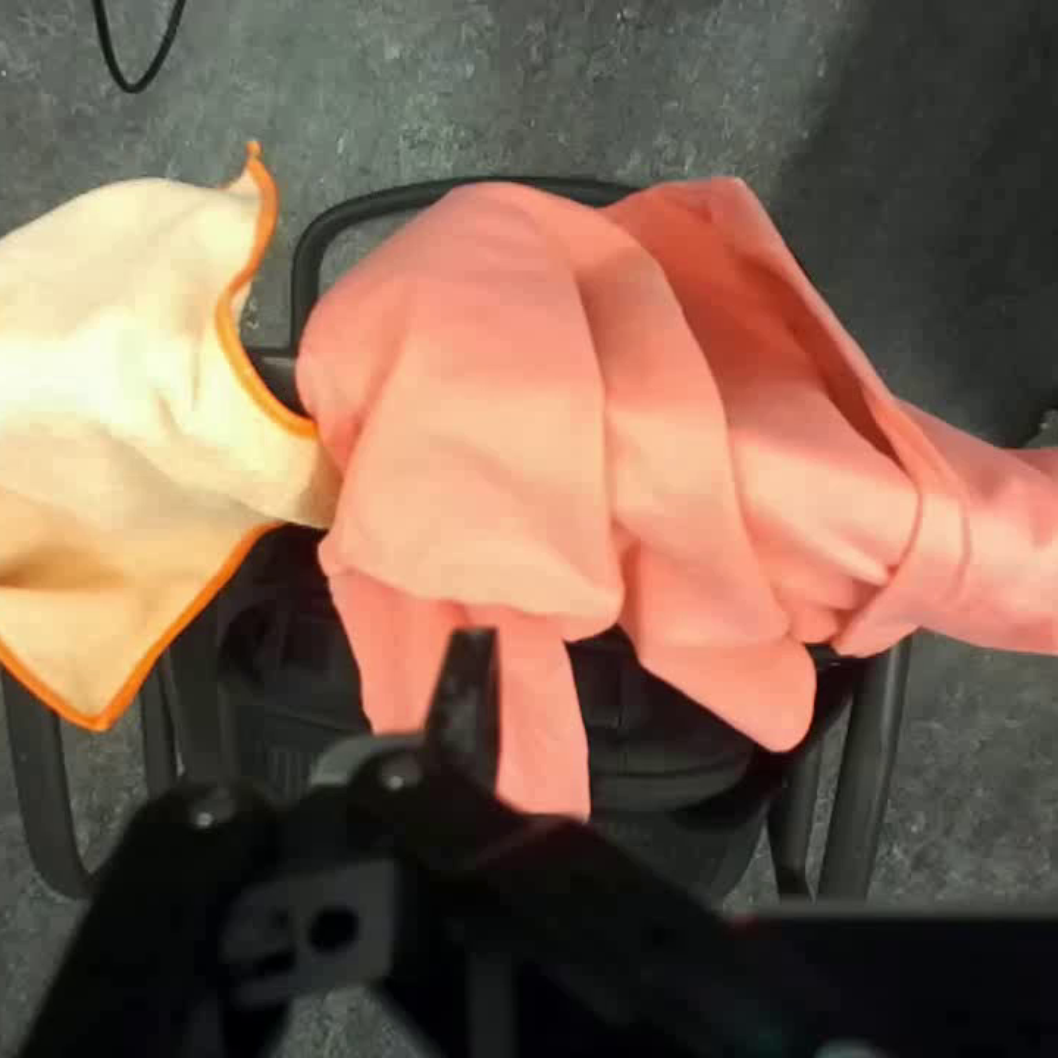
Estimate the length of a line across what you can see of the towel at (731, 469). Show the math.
Physical span ≈ 26.3 cm
Endpoints: (641, 192), (811, 714)
Span in pixels = sqrt((811 - 641)^2 + (714 - 192)^2) = 549 px
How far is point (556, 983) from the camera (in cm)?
8.7
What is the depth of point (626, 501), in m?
0.313
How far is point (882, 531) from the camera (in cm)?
32.8
